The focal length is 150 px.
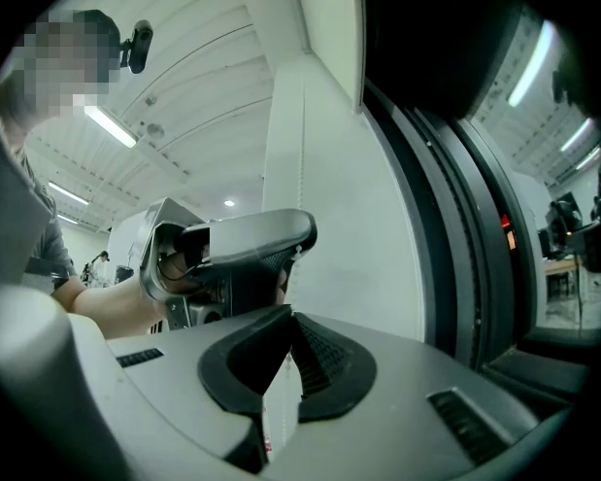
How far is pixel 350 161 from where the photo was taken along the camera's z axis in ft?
0.804

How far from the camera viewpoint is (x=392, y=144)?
0.698 feet

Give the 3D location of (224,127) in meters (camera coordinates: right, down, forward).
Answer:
(-0.793, -1.197, 1.211)

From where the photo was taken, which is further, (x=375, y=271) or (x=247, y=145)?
(x=247, y=145)

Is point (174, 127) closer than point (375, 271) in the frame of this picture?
No

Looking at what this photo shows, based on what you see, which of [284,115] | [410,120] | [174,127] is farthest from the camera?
[174,127]

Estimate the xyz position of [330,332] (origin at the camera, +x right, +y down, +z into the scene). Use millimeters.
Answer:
(18, 54, 77)

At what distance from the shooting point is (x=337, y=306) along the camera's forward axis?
0.646 ft

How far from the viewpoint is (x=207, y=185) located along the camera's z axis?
1801mm

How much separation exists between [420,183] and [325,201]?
0.513ft

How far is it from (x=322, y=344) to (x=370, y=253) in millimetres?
164

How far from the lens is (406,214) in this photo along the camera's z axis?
0.204 metres

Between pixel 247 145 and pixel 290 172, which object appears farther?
pixel 247 145

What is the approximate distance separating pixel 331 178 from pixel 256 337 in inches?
9.94

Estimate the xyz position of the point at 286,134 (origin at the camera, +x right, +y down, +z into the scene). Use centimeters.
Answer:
(-3.0, -24.9, 29.9)

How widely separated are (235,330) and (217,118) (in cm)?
180.9

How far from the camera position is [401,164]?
0.663ft

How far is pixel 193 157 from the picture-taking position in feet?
4.972

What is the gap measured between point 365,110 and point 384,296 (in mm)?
386

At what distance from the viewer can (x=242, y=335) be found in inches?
2.50

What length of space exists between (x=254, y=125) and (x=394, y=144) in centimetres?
159.4

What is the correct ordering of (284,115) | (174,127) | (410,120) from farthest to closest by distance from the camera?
(174,127) → (284,115) → (410,120)

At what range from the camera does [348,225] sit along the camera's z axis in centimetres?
22.1
